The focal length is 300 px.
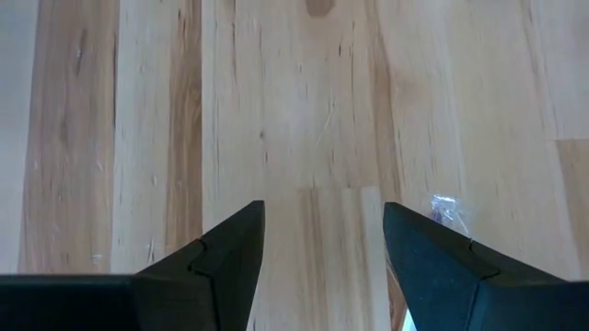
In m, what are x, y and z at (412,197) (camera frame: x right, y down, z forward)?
(0.057, 0.014, 0.146)

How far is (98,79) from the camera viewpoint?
0.502 feet

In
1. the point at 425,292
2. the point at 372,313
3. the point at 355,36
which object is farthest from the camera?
the point at 355,36

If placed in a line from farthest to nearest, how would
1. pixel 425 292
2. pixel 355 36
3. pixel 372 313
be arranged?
pixel 355 36 > pixel 372 313 > pixel 425 292

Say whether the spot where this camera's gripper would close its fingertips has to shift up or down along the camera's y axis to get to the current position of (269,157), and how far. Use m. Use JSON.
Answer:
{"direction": "up", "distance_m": 0.024}

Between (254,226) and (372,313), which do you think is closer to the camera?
(254,226)

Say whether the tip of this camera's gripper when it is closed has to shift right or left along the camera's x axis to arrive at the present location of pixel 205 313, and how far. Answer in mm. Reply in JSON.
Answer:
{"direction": "left", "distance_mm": 27}

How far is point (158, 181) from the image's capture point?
0.477 feet

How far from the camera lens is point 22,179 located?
0.474 ft

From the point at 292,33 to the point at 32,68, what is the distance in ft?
0.45

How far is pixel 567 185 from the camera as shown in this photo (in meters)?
0.15

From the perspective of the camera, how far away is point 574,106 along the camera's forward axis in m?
0.15

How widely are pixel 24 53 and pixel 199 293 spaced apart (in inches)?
7.11

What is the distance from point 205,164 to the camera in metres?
0.15

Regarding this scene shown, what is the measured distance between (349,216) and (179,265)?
3.77 inches

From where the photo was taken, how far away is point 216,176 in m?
0.15

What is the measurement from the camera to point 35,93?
0.497 ft

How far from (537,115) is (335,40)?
112 millimetres

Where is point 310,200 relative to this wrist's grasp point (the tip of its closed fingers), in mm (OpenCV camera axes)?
(-3, -3, 36)

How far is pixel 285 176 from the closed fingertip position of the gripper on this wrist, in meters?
0.04

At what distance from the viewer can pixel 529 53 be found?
15.9cm

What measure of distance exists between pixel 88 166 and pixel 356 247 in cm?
13.7

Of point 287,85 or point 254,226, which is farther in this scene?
point 287,85

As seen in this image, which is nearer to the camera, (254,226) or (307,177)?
(254,226)

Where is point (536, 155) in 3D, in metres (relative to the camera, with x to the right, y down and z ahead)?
(0.122, -0.006, 0.151)

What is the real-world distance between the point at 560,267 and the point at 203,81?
198 mm

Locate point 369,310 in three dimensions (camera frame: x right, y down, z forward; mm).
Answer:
(34, 66, 137)
